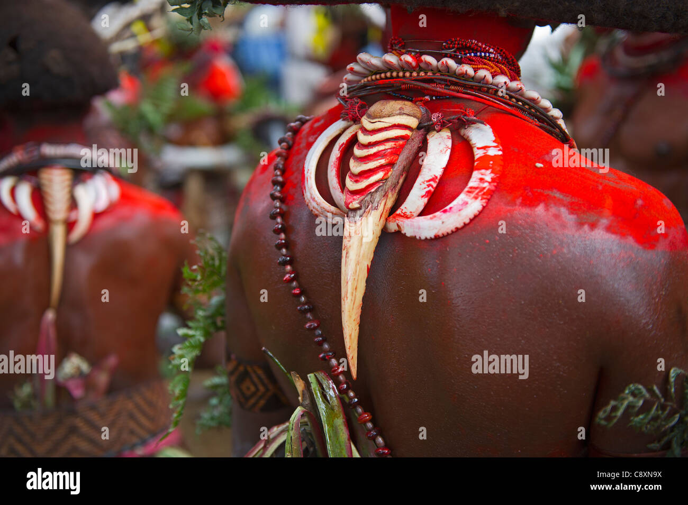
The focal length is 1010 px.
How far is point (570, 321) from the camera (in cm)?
79.8
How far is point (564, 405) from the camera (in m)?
0.815
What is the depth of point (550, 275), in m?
0.798
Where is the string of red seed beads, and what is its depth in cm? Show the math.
Location: (300, 291)
Edge pixels: (278, 140), (380, 456)
Apparent size = √((380 − 278)² + (456 − 140)²) = 332 px
Actual size ≈ 29.0 cm
Distance from the camera = focal length × actual size ÷ apparent size = 1010 × 29.0 ÷ 332 = 88.2 cm
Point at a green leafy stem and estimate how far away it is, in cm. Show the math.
Location: (201, 331)
Edge pixels: (197, 427), (207, 235)
Apparent size = √((207 − 197)² + (427 − 235)²) = 192 px
Actual size ≈ 20.7 cm
Distance from the camera = focal length × actual size ÷ apparent size = 1010 × 20.7 ÷ 192 = 108.9 cm
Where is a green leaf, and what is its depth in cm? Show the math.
Location: (331, 415)
Edge pixels: (318, 372), (343, 457)
Apparent size = √((343 − 318)² + (457 − 372)²) = 89 px
Actual size ≈ 7.7 cm
Distance from the camera = focal length × actual size ÷ apparent size = 1010 × 7.7 ÷ 89 = 87.4 cm
